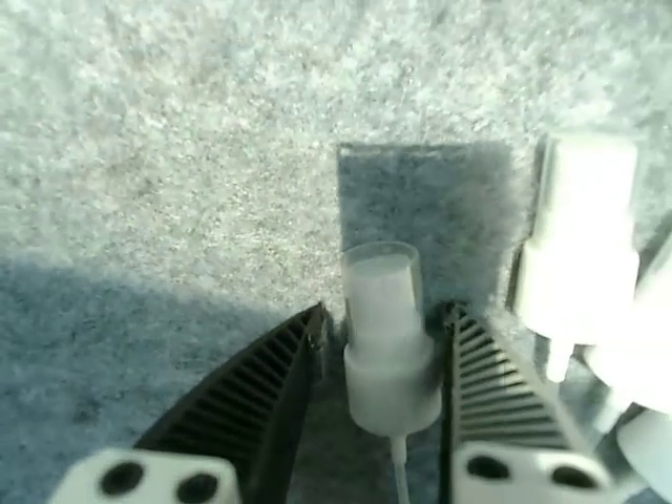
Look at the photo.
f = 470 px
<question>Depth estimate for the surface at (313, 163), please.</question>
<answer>0.102 m</answer>
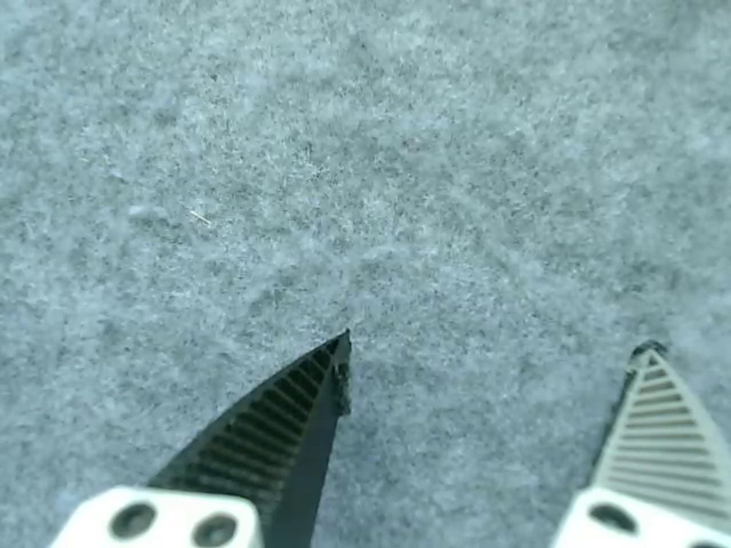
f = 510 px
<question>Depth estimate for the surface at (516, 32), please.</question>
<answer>0.135 m</answer>
